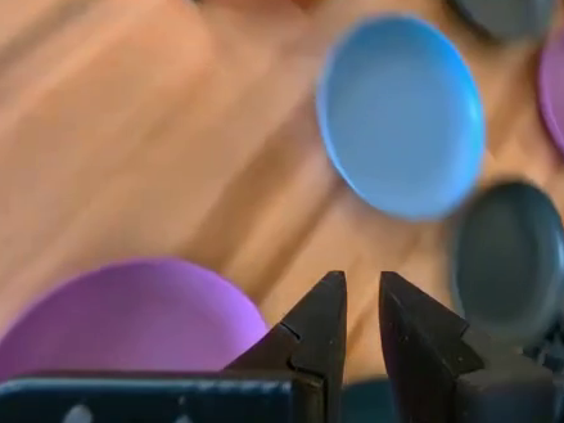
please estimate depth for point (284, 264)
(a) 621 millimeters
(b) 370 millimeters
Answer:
b
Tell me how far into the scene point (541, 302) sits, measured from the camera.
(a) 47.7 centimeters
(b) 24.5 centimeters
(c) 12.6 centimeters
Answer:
a
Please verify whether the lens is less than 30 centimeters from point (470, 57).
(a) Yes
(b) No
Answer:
b
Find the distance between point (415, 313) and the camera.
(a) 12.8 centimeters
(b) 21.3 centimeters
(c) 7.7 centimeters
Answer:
c
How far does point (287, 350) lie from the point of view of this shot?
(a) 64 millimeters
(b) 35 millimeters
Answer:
a
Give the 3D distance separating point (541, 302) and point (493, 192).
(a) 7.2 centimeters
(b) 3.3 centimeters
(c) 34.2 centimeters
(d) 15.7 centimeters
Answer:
d
